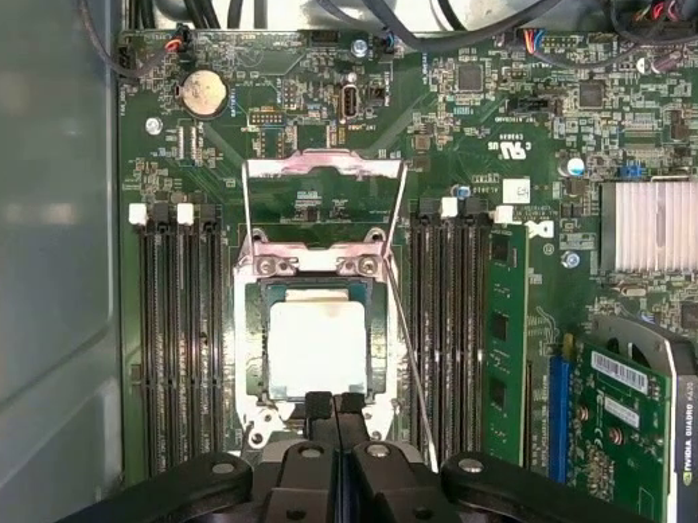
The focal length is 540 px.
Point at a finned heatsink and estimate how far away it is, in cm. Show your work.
Pixel: (652, 222)
Opposite edges: (654, 182), (654, 270)
Size in the image = 270 - 182 = 88 px
Actual size: about 4.1 cm
Distance from the camera = focal length * actual size / size in the image = 540 * 4.1 / 88 = 25.2 cm
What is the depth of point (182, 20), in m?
0.260
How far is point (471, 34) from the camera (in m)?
0.240
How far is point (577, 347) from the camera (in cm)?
23.7
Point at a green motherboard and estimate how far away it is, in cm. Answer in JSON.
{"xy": [510, 141], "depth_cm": 25.1}
